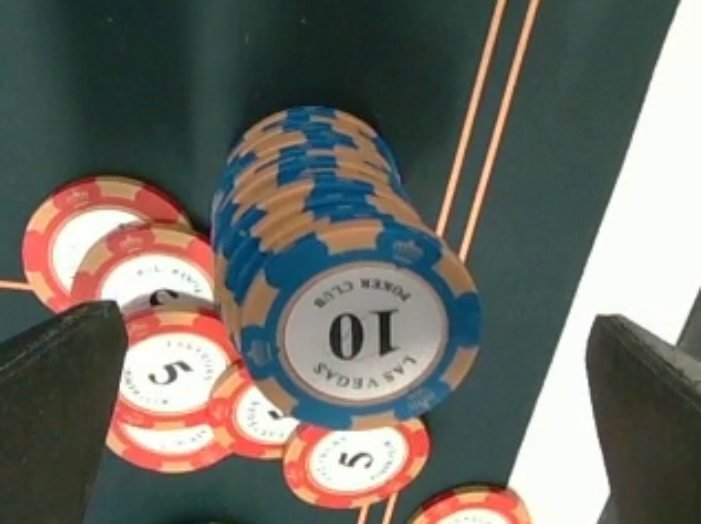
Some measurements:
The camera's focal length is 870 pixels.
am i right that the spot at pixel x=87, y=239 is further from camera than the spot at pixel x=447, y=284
Yes.
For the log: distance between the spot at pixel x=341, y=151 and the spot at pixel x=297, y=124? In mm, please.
19 mm.
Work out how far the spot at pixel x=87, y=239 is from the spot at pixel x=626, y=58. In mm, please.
129 mm.
